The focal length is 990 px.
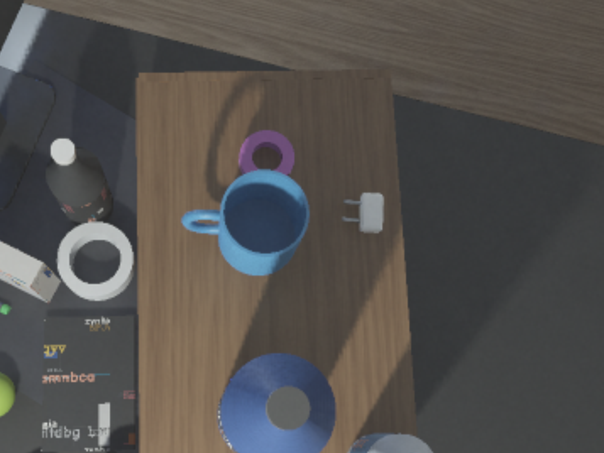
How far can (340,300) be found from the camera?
102.2 centimetres

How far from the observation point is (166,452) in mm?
973

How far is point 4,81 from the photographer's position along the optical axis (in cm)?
151.5

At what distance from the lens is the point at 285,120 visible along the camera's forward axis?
3.461 feet

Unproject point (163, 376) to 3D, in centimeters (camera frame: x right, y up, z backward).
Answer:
(-13.9, -15.0, -98.7)

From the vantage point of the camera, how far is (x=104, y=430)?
4.650 feet

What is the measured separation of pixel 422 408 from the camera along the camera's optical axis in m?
1.491

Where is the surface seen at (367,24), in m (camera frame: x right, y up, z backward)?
(0.170, 0.523, -2.554)

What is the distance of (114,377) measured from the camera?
1434mm

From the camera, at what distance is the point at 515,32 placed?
2591 millimetres

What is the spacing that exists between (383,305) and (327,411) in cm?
28.9
